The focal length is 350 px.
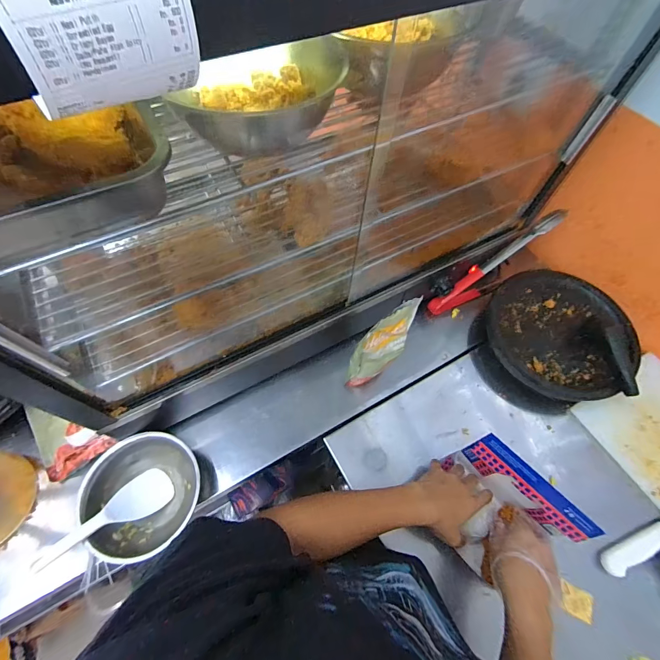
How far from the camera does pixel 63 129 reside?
319 millimetres

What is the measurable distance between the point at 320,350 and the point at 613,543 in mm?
588

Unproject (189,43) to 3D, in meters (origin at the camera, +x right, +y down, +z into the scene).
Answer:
(-0.072, -0.146, 0.178)

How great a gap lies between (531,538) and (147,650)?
0.484 metres

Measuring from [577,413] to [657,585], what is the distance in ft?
0.932

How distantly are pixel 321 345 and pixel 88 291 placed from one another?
401 mm

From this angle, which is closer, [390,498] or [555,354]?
[390,498]

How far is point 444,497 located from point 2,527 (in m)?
0.676

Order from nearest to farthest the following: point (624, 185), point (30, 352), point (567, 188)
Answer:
point (30, 352) → point (624, 185) → point (567, 188)

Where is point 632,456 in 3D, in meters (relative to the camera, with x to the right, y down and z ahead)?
(0.547, 0.228, 0.629)

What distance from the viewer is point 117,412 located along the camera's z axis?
0.511 meters

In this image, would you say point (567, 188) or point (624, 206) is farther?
point (567, 188)

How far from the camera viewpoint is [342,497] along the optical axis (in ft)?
1.535

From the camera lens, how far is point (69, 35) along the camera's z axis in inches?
5.73

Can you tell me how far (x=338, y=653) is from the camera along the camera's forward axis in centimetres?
22.5

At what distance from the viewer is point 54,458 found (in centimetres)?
60.2

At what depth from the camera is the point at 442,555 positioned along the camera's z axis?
0.585 metres

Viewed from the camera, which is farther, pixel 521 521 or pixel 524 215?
pixel 524 215

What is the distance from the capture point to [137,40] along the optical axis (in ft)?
0.532

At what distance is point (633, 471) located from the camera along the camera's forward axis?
24.46 inches

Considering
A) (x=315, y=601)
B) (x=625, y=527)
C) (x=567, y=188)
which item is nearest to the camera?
(x=315, y=601)

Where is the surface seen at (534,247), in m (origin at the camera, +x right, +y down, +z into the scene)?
(0.509, -0.205, 0.866)

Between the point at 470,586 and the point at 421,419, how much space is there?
0.873 feet
